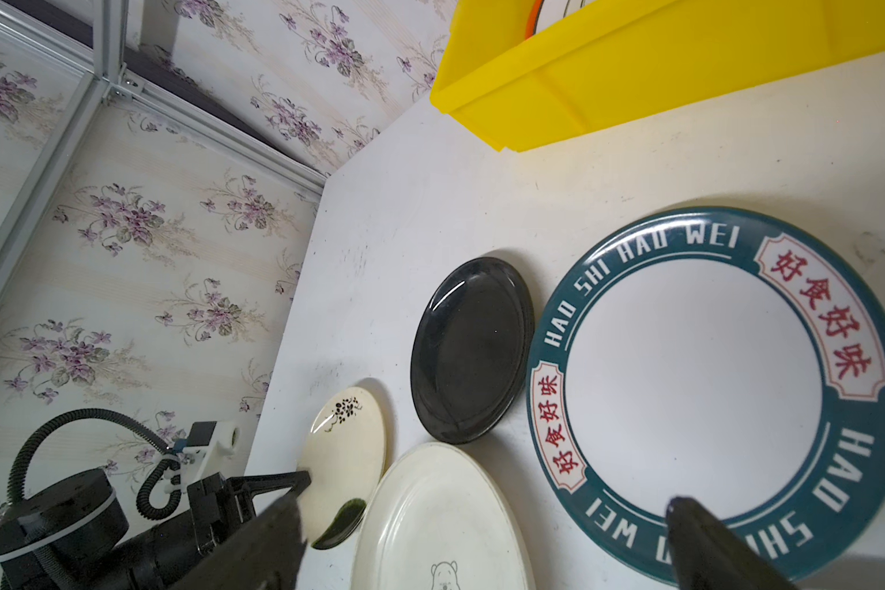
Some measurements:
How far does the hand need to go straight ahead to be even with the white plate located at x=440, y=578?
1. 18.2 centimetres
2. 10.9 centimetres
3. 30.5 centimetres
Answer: 2
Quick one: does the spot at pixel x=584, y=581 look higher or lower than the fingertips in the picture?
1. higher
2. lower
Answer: 2
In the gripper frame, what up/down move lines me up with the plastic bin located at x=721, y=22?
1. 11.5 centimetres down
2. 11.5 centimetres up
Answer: 2
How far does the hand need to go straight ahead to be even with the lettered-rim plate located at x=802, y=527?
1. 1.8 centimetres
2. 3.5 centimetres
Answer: 2
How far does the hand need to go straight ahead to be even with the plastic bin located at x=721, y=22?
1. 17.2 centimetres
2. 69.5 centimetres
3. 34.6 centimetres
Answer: 1
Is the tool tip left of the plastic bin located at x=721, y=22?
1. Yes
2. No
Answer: 1
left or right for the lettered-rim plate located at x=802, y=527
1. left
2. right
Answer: 2
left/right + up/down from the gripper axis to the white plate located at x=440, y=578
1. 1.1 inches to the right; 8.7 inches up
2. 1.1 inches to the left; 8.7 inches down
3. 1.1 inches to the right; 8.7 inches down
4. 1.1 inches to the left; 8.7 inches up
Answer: 2
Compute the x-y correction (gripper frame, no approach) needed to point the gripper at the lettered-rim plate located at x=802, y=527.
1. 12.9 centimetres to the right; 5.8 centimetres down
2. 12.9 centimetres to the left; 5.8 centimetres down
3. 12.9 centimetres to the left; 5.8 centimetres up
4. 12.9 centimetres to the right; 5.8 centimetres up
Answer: 1
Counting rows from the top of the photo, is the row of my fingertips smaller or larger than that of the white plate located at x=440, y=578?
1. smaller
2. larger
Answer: 1
